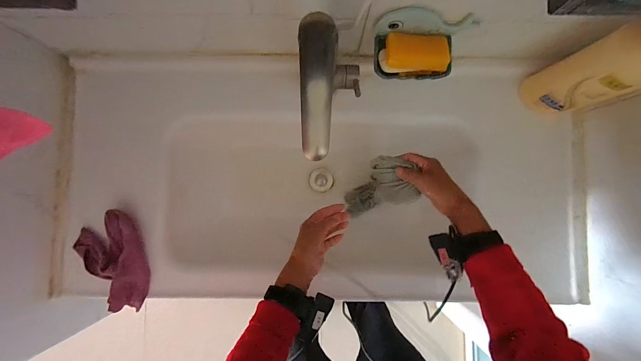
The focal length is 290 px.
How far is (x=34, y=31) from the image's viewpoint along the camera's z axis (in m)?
0.507

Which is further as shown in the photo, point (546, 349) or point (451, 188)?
point (451, 188)

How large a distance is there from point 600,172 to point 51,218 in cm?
103.6

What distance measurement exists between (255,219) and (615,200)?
0.707 metres

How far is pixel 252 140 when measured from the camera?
69.0 centimetres

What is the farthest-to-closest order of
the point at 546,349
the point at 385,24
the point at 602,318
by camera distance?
the point at 602,318 → the point at 385,24 → the point at 546,349

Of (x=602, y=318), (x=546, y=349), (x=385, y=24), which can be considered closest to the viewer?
(x=546, y=349)

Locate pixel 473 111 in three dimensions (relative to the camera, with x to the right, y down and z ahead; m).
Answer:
(0.317, -0.143, 0.595)

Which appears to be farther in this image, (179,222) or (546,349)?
(179,222)

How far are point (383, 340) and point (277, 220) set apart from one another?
36.3 centimetres

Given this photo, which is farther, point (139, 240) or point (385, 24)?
point (139, 240)

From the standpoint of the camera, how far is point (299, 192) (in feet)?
2.341

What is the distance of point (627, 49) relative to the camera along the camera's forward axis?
40.4 centimetres

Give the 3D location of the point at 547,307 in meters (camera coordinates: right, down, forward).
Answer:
(0.279, 0.156, 0.354)

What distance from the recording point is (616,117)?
0.509m

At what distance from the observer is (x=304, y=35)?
35.5 centimetres

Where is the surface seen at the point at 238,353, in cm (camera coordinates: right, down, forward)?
(-10.4, 22.0, 36.6)

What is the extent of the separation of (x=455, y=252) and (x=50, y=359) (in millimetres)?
715

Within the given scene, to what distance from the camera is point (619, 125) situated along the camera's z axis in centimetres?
50.5

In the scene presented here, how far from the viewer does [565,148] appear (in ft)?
1.909

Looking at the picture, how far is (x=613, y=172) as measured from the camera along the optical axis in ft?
1.696

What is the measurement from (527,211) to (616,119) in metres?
0.215

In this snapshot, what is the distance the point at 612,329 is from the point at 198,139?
87.1cm
